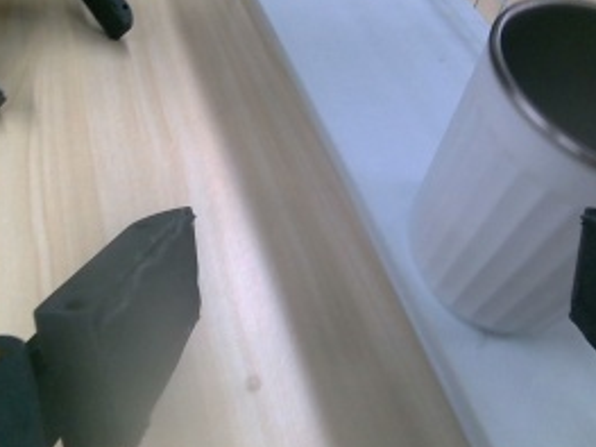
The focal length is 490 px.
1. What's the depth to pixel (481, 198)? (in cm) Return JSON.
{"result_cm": 15.1}
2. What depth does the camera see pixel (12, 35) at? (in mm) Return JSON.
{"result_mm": 288}
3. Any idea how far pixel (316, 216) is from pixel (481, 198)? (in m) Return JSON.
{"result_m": 0.100}
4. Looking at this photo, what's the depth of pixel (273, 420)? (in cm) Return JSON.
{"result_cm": 18.4}
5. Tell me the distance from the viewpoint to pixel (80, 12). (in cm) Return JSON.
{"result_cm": 30.6}
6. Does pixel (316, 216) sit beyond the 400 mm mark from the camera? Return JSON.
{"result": false}
